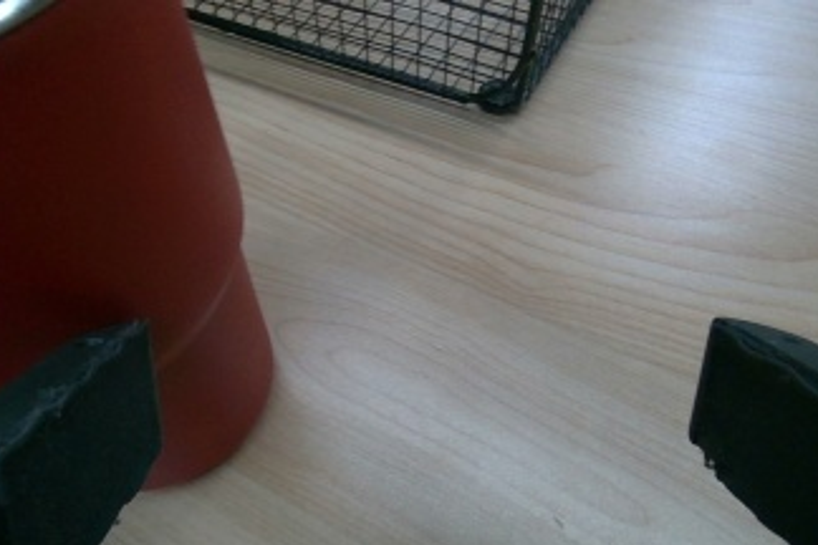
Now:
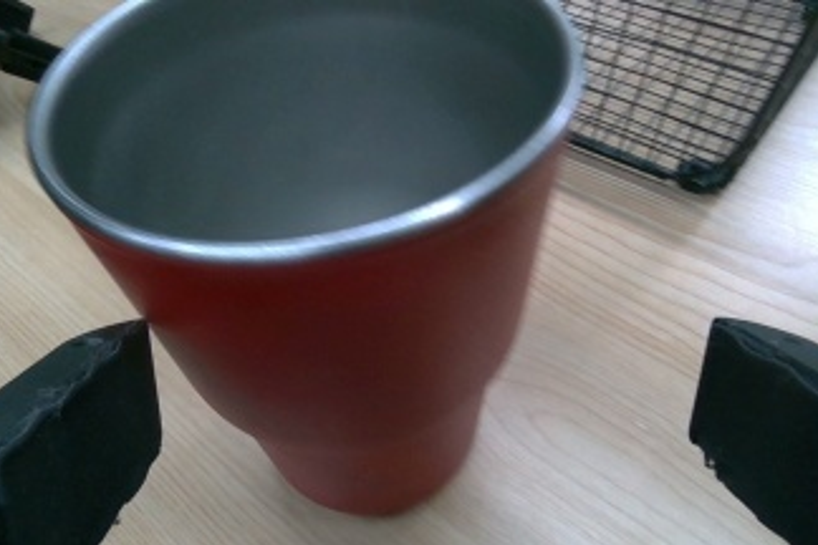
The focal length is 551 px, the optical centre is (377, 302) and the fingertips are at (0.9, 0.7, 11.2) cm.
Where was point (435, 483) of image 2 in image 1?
[232, 439]
